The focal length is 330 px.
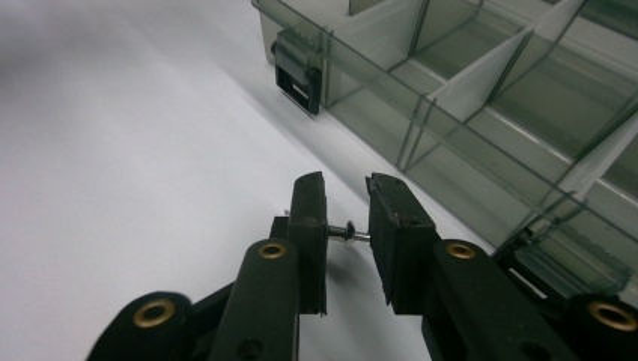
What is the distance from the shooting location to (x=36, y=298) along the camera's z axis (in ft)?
0.354

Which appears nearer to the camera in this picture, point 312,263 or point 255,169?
point 312,263

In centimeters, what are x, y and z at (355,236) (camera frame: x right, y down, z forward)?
(1.3, 1.8, 10.7)

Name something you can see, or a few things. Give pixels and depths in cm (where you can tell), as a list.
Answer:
- white sheet (113,187): 13.2 cm
- small metal screw (346,232): 10.4 cm
- box (468,113)
- black latch (297,84): 14.6 cm

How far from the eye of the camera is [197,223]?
0.124 m

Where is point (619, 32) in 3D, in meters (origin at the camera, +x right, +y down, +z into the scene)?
(0.148, -0.073, 0.159)

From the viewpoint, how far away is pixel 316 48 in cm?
12.8

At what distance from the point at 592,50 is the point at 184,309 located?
0.741 feet

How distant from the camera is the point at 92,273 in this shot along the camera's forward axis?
113 millimetres

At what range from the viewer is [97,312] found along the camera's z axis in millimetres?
106

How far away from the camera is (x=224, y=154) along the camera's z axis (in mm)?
143

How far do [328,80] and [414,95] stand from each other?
0.140 feet

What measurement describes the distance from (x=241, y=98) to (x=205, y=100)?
0.058 feet

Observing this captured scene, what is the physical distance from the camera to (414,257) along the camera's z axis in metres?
0.074

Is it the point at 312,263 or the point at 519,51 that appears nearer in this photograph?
the point at 312,263

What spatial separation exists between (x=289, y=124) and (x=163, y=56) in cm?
8.7

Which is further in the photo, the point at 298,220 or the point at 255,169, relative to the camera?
the point at 255,169

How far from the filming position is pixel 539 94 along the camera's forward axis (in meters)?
0.138
